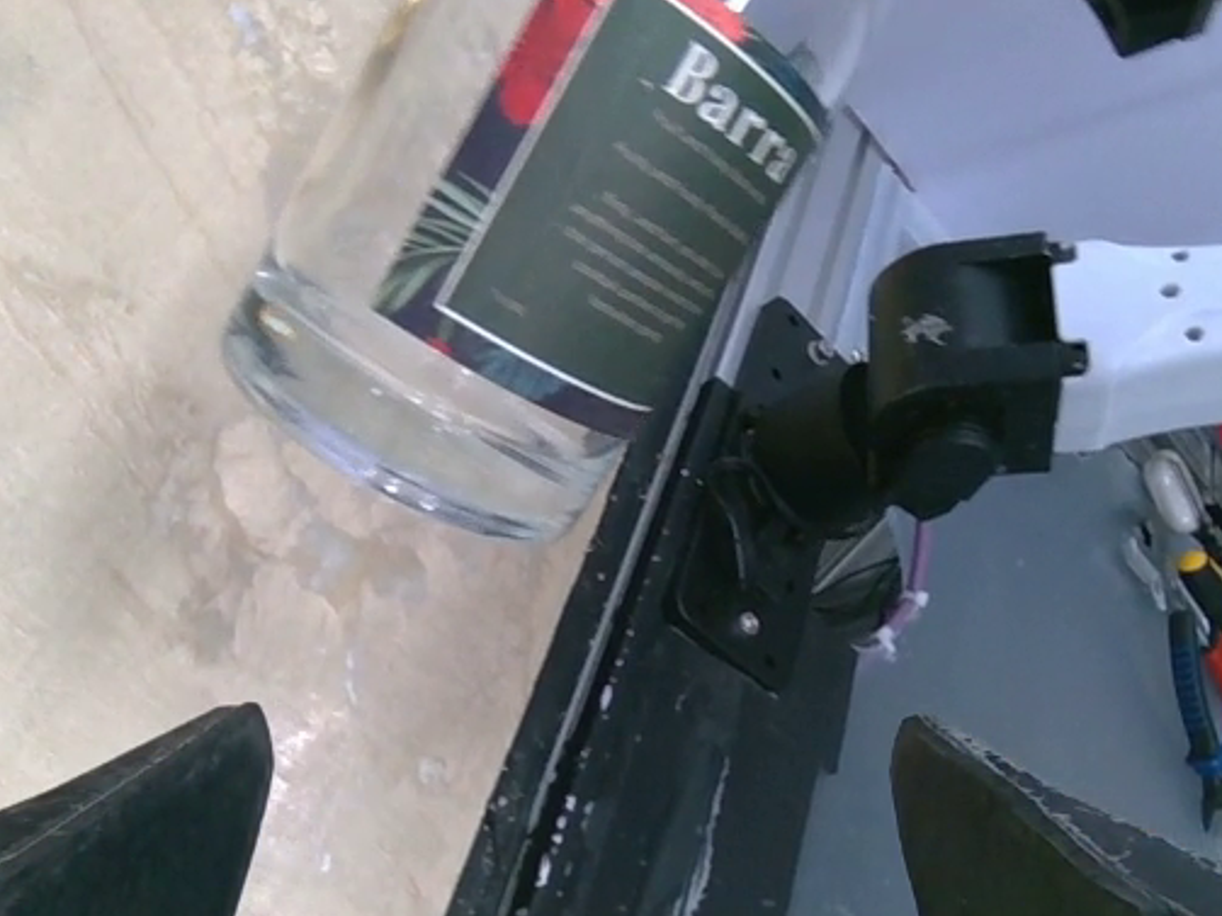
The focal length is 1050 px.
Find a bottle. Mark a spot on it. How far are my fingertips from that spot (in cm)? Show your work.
Where the fingertips would meet: at (578, 734), depth ≈ 14.8 cm
Bottle: at (576, 129), depth ≈ 18.9 cm
Ahead = object depth − fingertip depth = 18.9 − 14.8 = 4.1 cm
Right of the fingertips ≈ -0.2 cm
Down from the fingertips ≈ -10.2 cm
Straight-line distance = √(ahead² + right² + down²) = √(4.1² + (-0.2)² + (-10.2)²) = 11.0 cm
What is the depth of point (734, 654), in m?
0.43
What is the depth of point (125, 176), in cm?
32.0
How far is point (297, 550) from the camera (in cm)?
32.5
